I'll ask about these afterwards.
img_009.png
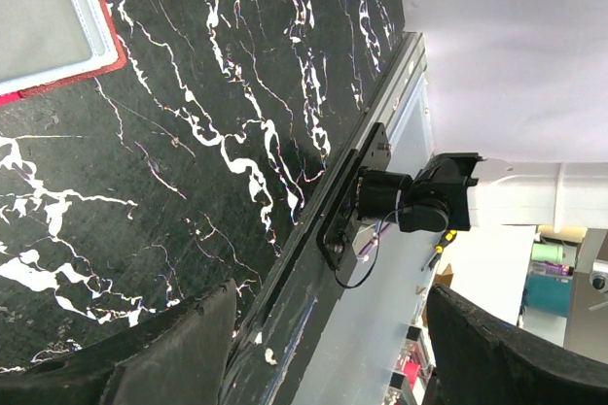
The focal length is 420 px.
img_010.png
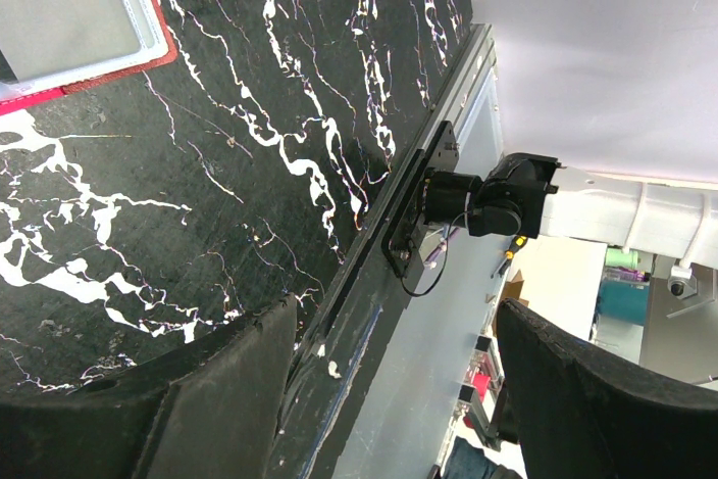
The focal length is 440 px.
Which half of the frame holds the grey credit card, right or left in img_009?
Left
